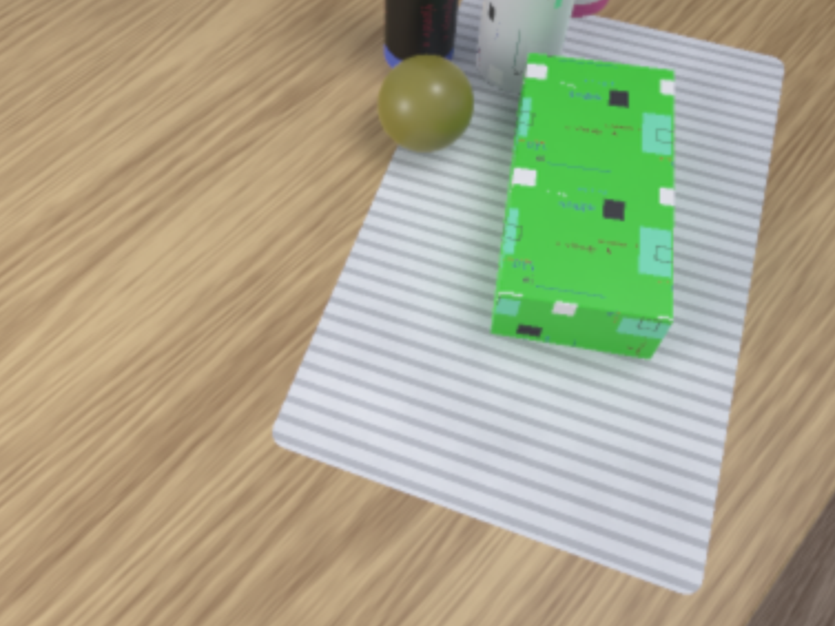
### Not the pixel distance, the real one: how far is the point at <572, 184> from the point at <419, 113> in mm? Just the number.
117

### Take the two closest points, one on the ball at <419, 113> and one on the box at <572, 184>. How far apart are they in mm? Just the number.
34

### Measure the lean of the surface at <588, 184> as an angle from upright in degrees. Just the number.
90

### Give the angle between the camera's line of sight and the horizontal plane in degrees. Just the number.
62

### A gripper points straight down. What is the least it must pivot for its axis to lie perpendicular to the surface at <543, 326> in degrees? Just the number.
90

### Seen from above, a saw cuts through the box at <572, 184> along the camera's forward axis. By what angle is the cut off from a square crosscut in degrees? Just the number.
81

